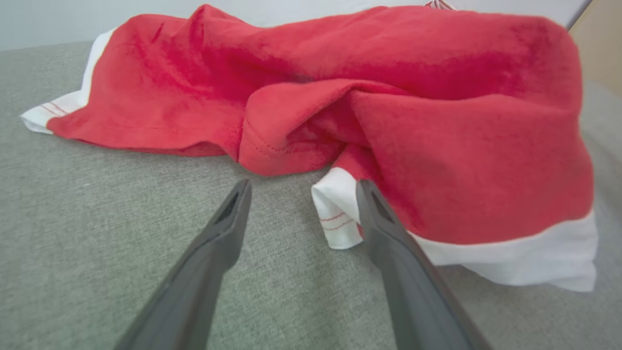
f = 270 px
the depth at the point at column 97, row 270 in centimetres? Answer in a sentence.
Relative to the camera, the point at column 97, row 270 sits at a depth of 10.1 cm.
camera to the point at column 82, row 220 distance pls
(in centimetres) Answer in a sentence.
The distance between the camera and the point at column 82, row 220 comes out to 11.0 cm.
Range to the point at column 335, row 118 in centimetres? Answer in a sentence.
The point at column 335, row 118 appears at a camera distance of 13.4 cm.
